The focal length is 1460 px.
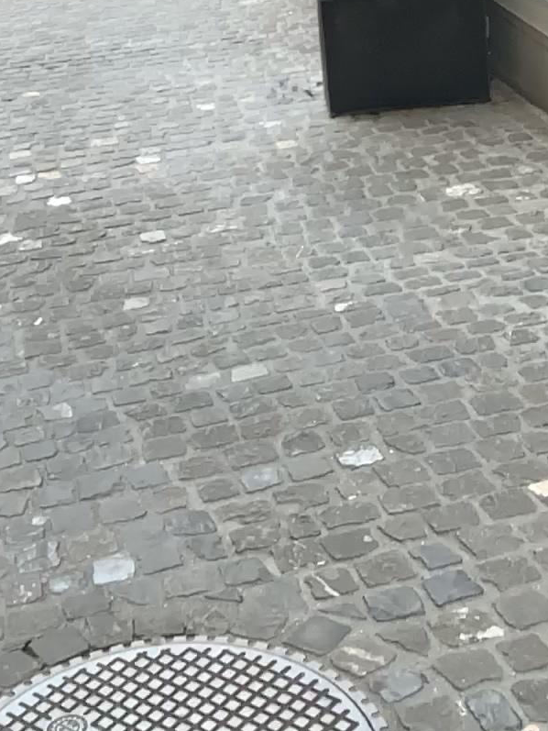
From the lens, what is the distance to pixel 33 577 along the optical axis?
9.49 ft

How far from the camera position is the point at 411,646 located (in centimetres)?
258

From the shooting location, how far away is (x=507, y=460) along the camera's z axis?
122 inches

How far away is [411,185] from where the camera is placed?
4712mm

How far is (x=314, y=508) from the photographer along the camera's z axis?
3.02 m

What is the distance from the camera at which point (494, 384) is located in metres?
3.40

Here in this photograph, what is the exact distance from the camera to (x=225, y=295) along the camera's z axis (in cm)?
407

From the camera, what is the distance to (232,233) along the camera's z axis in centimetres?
449
